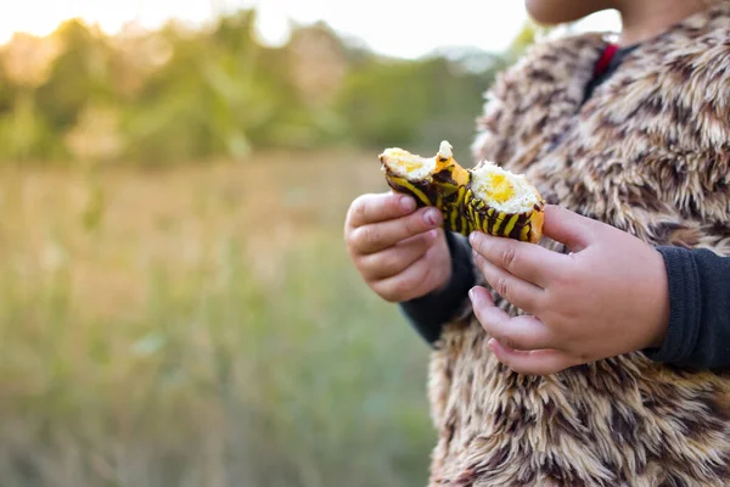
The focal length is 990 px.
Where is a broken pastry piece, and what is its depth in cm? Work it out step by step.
Position in the image: (469, 194)
Opposite edges: (380, 160), (542, 220)
Apparent size = sqrt((542 - 380)**2 + (220 - 160)**2) = 173 px
Actual size ~ 9.5 cm
Distance from the camera = focal length * actual size / apparent size = 990 * 9.5 / 173 = 54.4 cm
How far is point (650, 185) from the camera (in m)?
0.570
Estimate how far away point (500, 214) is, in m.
0.523
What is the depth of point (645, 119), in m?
0.580
